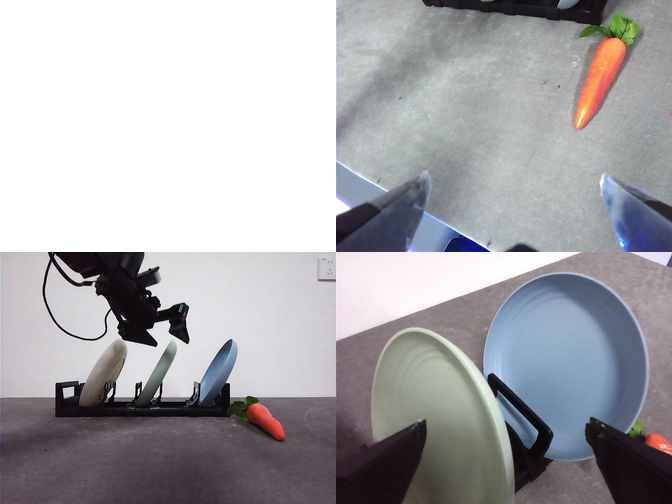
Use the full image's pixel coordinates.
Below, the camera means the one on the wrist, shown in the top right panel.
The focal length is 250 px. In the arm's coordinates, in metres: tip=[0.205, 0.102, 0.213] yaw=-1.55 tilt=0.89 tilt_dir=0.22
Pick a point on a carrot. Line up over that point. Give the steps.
Carrot: at (601, 80)
Going straight down, the gripper lands at: (554, 229)
Gap right in the image ~ 0.080 m
Gap up in the image ~ 0.185 m
Image right, in the arm's axes = (cos(yaw), sin(yaw)) = (cos(-1.55), sin(-1.55)) = (0.021, -1.000)
Image up, in the arm's axes = (-sin(yaw), cos(yaw)) = (1.000, 0.021)
Move = gap right * image right + gap up * image up = 0.080 * (0.021, -1.000) + 0.185 * (1.000, 0.021) = (0.187, -0.076) m
New position = tip + move = (0.205, 0.102) + (0.187, -0.076) = (0.392, 0.026) m
Length of the move = sqrt(0.187**2 + (-0.076)**2) = 0.202 m
Lined up already (within 0.02 m)? 0.202 >= 0.02, so no
